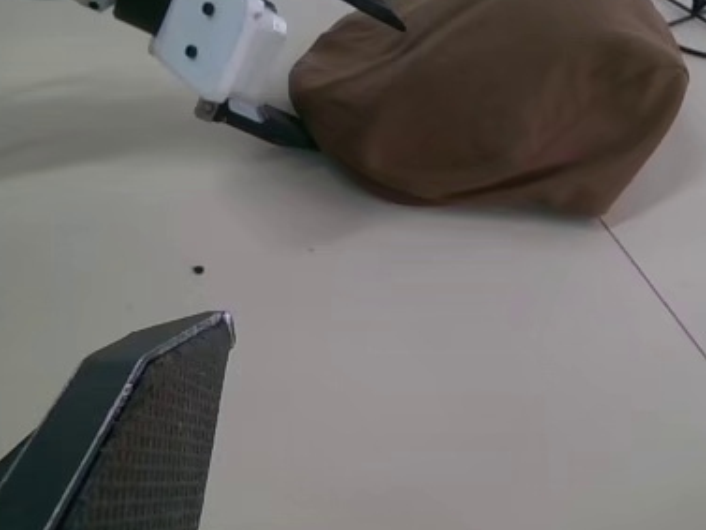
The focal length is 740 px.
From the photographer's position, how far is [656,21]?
437mm

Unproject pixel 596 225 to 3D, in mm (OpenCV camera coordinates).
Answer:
(143, -23, 429)

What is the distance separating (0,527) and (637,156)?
16.55 inches

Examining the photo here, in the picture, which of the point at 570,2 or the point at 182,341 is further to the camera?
the point at 570,2

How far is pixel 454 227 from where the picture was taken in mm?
411

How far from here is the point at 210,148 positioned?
16.90 inches

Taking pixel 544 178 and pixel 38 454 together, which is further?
pixel 544 178

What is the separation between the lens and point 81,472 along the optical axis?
0.204 feet

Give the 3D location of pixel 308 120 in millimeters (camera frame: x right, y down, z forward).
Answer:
(-25, -81, 424)

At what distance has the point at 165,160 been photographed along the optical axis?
416 millimetres

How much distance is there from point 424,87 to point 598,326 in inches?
6.17

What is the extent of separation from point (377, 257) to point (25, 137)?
7.97 inches

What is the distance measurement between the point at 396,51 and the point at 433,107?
0.047m

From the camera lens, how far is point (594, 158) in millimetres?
423

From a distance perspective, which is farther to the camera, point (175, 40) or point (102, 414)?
point (175, 40)

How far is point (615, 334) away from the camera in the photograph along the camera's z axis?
37.1 centimetres

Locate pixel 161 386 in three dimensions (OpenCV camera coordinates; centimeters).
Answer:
(-2.0, 1.3, 7.7)

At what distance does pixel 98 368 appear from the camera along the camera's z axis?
0.076 meters

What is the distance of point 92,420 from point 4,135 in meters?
0.387

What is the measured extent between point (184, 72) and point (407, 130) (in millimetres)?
117

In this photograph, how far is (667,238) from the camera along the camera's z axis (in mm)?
429
